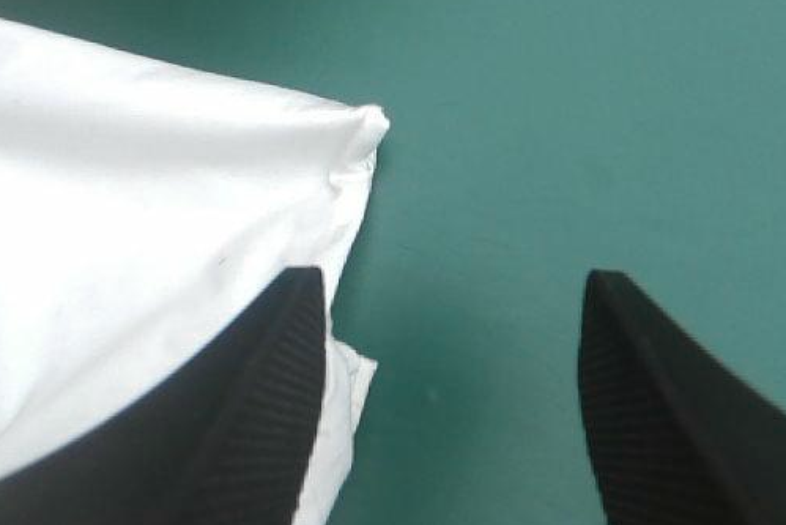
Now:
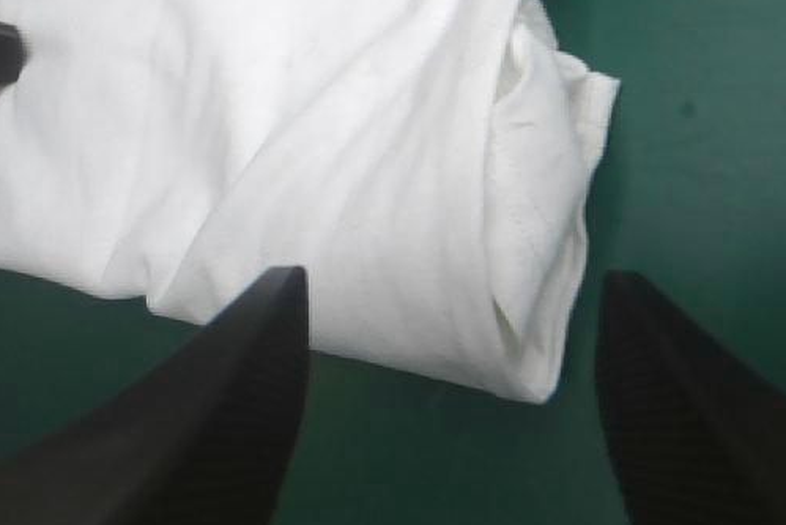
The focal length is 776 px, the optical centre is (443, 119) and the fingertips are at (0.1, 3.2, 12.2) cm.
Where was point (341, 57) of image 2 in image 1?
[125, 320]
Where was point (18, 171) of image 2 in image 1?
out of view
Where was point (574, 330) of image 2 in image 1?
out of view
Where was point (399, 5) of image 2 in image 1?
[197, 274]
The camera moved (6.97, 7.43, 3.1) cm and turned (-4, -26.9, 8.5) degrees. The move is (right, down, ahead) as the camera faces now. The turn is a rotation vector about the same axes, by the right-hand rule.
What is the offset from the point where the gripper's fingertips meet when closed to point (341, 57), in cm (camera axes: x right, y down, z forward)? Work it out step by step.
Match in image 1: (125, 320)
Lens distortion: small
Without the rotation = (125, 320) rotated by (4, 26.9, -8.5) degrees = (533, 267)
Shift in y = 267 − 57 = 210 px
Pixels from centre = 267 − 119 = 148 px
Depth = (focal length × move down − pixels from centre × move ahead) / shift = (776 × 7.43 − 148 × 3.1) / 210 = (5765.68 − 458.8) / 210 = 5306.88 / 210 = 25.3 cm
Right of the camera = (x − centre x) × depth / focal length = (341 − 443) × 25.3 / 776 = -3.3 cm
Down from the camera = (y − centre y) × depth / focal length = (57 − 119) × 25.3 / 776 = -2.0 cm
From the fingertips = (right, down, depth) − fingertips = (-3.3, -2.0, 25.3) − (0.1, 3.2, 12.2) = (-3.4, -5.2, 13.1) cm
Between the fingers? no
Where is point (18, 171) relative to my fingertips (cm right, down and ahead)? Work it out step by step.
Match in image 1: out of view, so can't triangulate
Depth by eye ≈ 32.3 cm
Right of the camera ≈ -17.5 cm
Down from the camera ≈ 2.1 cm
From the fingertips = (right, down, depth) − fingertips = (-17.5, 2.1, 32.3) − (0.1, 3.2, 12.2) = (-17.6, -1.1, 20.1) cm
Between the fingers? no
